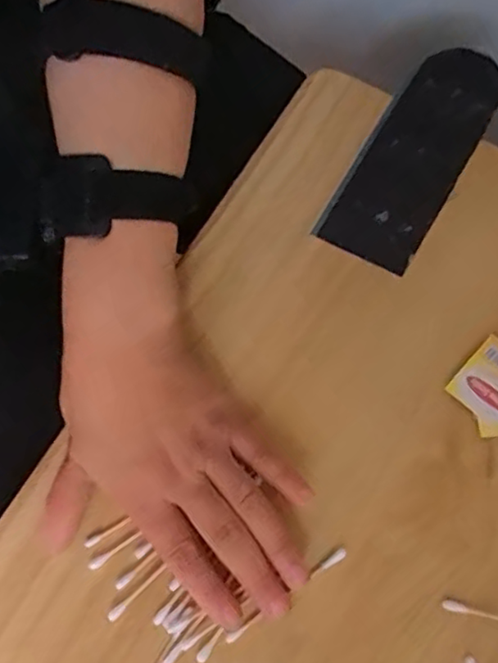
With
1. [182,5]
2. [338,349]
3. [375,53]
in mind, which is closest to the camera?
[182,5]

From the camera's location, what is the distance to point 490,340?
348 millimetres

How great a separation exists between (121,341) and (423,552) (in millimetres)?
185

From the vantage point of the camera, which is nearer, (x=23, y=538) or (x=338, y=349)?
(x=23, y=538)

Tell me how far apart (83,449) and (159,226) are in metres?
0.11

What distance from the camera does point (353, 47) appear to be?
0.58m

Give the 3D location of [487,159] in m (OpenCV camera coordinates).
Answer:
(0.149, -0.107, 0.388)

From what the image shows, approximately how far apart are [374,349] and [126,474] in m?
0.15

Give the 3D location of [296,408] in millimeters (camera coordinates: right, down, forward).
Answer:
(27, 44, 354)

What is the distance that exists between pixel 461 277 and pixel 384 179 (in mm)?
76

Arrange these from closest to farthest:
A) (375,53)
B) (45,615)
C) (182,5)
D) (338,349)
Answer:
1. (182,5)
2. (45,615)
3. (338,349)
4. (375,53)

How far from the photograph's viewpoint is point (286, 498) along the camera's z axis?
30.8 centimetres

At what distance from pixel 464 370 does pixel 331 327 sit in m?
0.08

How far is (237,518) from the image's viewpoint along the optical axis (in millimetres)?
298

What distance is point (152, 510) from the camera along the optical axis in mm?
304

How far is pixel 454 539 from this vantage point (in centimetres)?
31.7

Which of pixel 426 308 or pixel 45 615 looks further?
pixel 426 308

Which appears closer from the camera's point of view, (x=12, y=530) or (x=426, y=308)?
(x=12, y=530)

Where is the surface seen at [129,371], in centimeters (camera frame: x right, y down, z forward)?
(-5.6, 1.9, 29.7)

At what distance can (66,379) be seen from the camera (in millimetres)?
302

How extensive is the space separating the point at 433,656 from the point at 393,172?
269 millimetres

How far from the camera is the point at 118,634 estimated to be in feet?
1.01

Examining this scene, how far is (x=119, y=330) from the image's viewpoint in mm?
292
